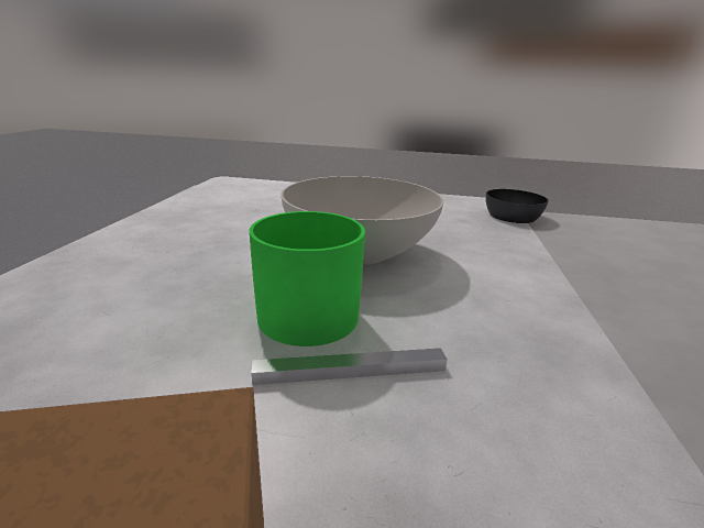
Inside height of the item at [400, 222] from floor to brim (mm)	46
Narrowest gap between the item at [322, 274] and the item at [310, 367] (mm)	18
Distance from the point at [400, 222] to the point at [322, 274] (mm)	87
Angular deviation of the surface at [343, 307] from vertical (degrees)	2
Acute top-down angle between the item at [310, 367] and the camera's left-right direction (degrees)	9
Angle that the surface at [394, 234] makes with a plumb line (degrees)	21
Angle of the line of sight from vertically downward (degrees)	65
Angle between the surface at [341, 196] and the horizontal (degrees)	62
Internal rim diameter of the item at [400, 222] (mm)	123
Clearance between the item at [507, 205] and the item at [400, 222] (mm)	116
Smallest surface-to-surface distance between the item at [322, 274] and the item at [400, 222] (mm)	12
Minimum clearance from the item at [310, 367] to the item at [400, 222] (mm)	89
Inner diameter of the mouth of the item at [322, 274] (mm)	59
